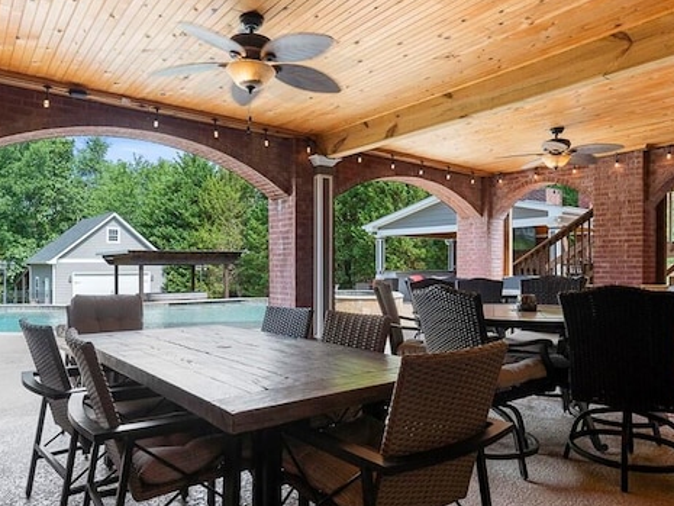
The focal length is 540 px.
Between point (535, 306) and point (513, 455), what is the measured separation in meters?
1.59

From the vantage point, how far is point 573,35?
379cm

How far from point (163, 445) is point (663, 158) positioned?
721 centimetres

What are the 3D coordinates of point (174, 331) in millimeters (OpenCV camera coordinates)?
(-1116, 539, 3603)

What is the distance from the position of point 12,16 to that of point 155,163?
23632mm

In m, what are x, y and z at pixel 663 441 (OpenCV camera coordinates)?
(1.93, 1.12, 3.21)

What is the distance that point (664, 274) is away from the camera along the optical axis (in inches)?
287

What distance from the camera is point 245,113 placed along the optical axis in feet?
18.4

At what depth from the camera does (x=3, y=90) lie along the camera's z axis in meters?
4.46

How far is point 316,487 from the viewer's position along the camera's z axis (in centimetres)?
182

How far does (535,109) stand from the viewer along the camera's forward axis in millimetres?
5539

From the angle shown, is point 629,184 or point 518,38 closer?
point 518,38

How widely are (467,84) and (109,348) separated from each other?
3.61 metres

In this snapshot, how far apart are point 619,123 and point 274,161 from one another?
12.5ft

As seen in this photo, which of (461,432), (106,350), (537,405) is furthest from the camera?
(537,405)

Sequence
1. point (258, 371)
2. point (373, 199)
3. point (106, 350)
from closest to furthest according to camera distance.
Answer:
1. point (258, 371)
2. point (106, 350)
3. point (373, 199)

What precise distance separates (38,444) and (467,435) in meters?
2.29

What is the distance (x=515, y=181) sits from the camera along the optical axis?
8654 millimetres

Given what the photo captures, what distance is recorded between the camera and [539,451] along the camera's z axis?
11.2 ft

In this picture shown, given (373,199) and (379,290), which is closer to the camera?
(379,290)

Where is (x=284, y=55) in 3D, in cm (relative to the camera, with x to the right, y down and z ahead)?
(-31, -114, 317)

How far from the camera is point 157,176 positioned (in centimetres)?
2326

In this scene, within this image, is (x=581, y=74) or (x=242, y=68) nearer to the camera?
(x=242, y=68)
